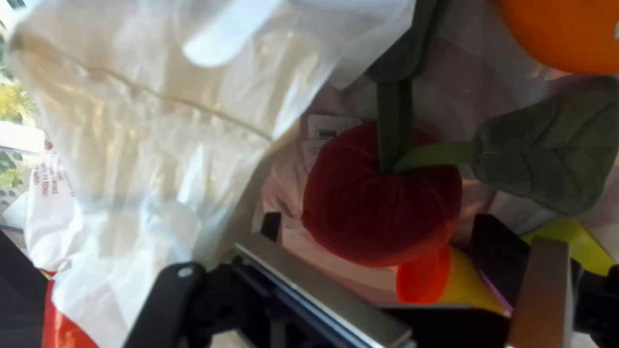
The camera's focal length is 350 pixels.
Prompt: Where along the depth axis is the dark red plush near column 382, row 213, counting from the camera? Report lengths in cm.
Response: The camera is 17.2cm from the dark red plush near column 382, row 213.

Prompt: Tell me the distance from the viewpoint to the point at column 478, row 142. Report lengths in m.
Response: The camera is 0.162m from the point at column 478, row 142.

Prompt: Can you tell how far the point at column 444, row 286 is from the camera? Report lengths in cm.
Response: I'd say 21.5cm.

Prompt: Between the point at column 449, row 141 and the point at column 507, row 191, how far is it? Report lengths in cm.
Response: approx 4.6cm

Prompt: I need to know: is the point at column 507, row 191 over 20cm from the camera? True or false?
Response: false

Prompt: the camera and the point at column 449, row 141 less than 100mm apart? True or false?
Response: false

